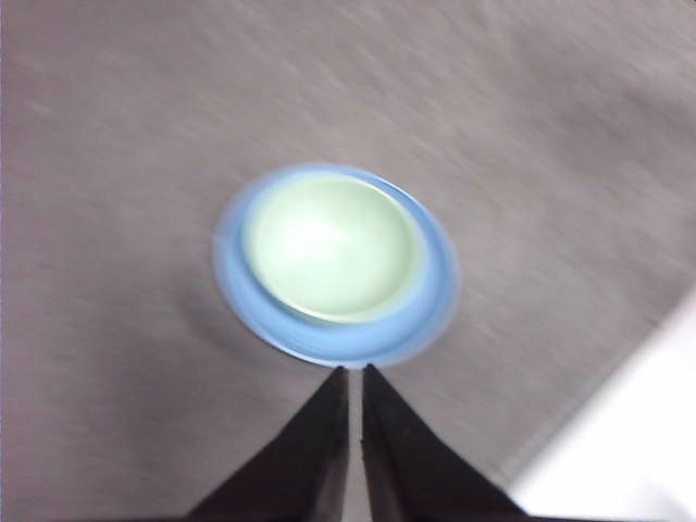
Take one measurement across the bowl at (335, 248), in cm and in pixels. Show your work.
True size ≈ 21.0 cm
Opposite edges: (216, 266), (452, 266)
Size in pixels = 452 - 216 = 236 px
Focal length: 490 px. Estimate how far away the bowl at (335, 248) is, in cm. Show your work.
Distance = focal length · true size / size in pixels = 490 · 21.0 / 236 = 43.6 cm
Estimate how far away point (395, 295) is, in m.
0.41
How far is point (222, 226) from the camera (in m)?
0.45
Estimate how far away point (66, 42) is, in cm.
55.4
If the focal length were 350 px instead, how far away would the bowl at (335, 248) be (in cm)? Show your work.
Distance = focal length · true size / size in pixels = 350 · 21.0 / 236 = 31.1 cm
